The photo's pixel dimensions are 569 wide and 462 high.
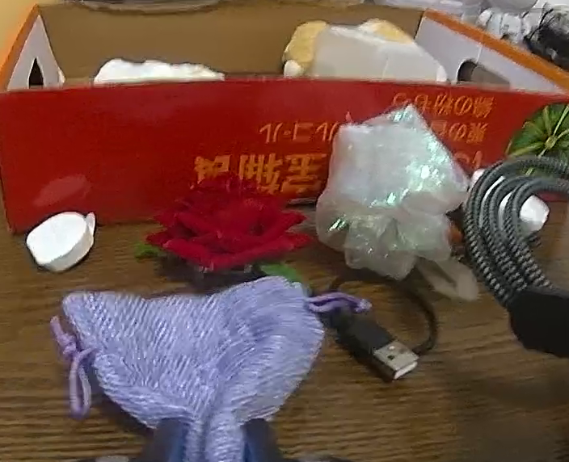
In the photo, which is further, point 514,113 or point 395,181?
point 514,113

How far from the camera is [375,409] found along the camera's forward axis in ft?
0.631

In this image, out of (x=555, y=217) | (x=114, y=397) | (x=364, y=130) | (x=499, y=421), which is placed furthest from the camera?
(x=555, y=217)

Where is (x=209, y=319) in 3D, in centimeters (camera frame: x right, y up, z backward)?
(-2.2, -2.7, -18.0)

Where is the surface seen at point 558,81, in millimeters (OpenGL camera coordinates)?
(174, 96, -348)

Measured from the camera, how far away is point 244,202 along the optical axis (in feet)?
0.800

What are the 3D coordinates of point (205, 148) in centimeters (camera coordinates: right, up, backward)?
(-3.4, 3.7, -26.2)

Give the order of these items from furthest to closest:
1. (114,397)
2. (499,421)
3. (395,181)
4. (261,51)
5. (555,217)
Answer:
(261,51), (555,217), (395,181), (499,421), (114,397)

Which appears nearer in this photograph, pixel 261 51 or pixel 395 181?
pixel 395 181

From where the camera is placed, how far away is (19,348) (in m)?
0.198

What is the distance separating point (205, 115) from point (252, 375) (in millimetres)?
132

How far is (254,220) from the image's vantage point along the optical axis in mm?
240

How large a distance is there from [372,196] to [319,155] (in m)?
0.061

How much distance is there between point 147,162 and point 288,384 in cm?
13.4

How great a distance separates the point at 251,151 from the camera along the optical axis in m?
0.269

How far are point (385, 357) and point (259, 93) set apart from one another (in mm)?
123

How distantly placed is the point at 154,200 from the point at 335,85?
0.317ft

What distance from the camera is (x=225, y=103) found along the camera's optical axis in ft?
0.831

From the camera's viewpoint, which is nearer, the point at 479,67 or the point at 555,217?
the point at 555,217

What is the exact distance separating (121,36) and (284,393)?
1.174 feet

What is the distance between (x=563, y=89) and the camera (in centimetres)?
34.4

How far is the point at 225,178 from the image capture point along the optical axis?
0.898 ft

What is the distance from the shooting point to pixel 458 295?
0.816 feet
